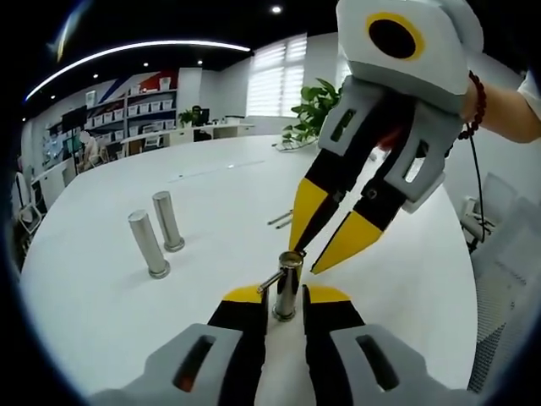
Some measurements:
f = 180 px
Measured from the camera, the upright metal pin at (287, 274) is 0.10m away.
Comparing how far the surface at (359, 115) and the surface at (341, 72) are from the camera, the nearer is the surface at (359, 115).
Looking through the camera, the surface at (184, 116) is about 2.63m away.
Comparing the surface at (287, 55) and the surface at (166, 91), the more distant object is the surface at (166, 91).
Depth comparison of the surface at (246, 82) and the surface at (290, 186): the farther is the surface at (246, 82).
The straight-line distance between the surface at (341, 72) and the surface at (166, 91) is 4.44m.
